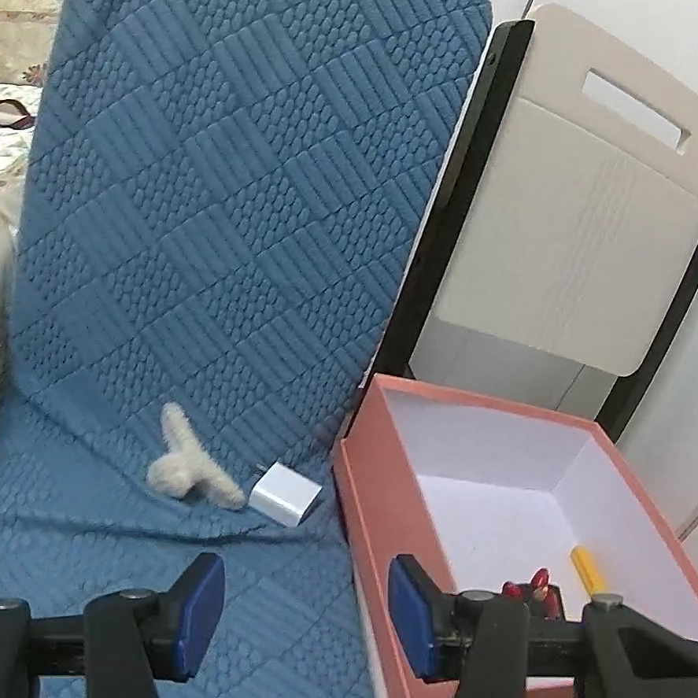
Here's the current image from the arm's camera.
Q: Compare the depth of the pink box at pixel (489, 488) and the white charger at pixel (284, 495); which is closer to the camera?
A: The white charger
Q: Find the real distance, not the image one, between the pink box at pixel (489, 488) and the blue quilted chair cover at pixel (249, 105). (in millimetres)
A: Around 515 mm
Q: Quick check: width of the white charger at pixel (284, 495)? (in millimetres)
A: Around 56 mm
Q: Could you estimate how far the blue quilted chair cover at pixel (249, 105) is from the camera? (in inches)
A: Around 17.9 in
